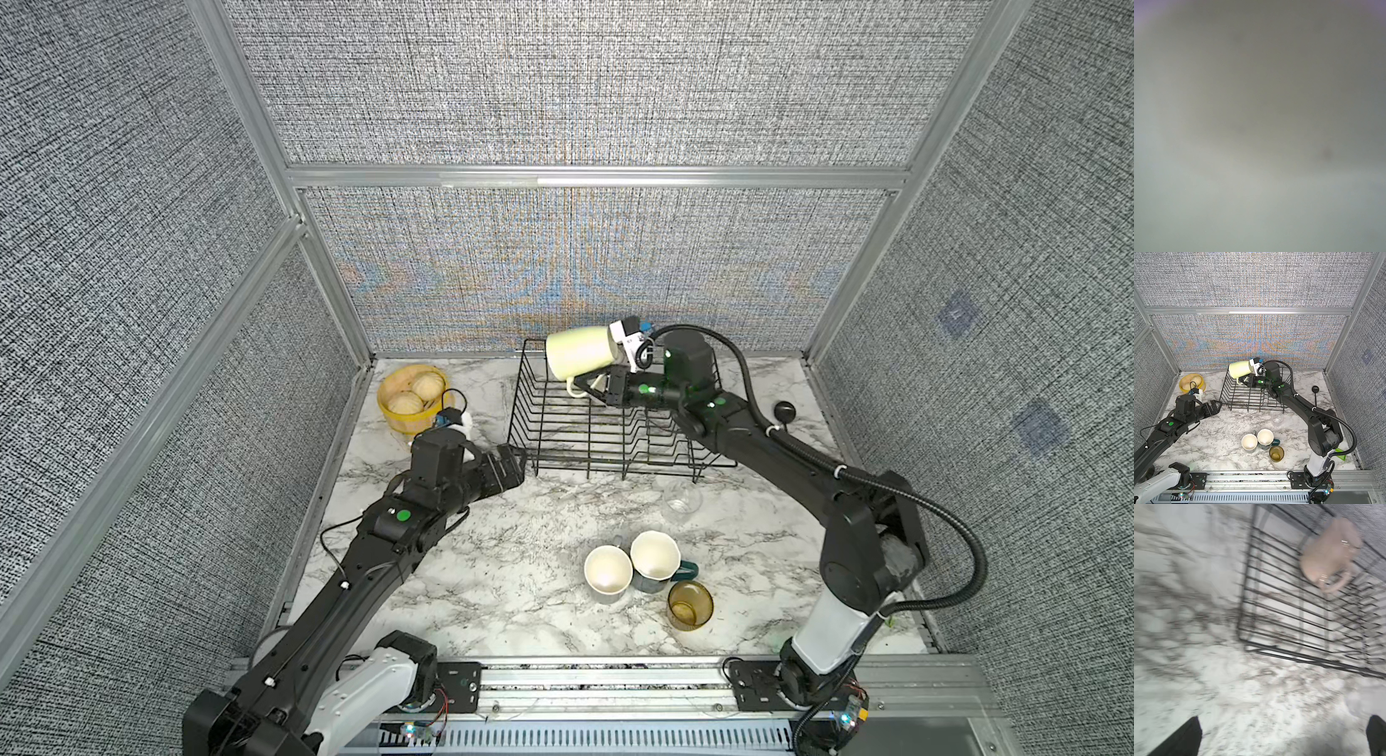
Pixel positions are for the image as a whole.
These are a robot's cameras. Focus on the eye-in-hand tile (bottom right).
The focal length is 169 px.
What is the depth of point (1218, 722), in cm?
24.6
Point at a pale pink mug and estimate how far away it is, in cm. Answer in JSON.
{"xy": [1329, 553], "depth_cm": 34.9}
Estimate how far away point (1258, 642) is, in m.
0.317
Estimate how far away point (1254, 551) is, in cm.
37.1
